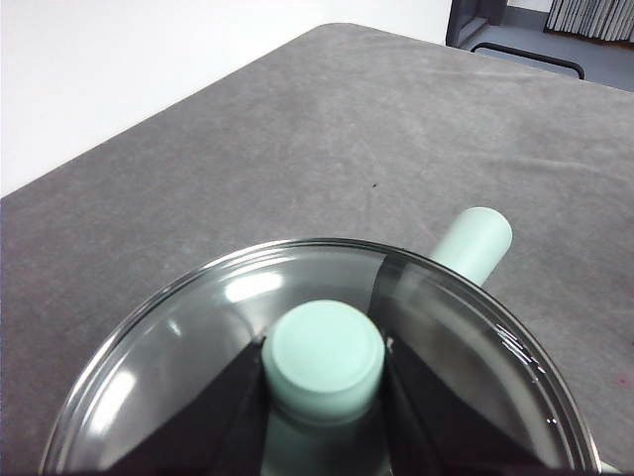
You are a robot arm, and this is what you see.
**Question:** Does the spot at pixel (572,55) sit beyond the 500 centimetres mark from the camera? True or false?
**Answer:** False.

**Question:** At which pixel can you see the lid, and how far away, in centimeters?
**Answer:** (179,358), 16.7 centimetres

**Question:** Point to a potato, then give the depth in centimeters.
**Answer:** I can't find the potato in this picture.

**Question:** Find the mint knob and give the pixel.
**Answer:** (324,358)

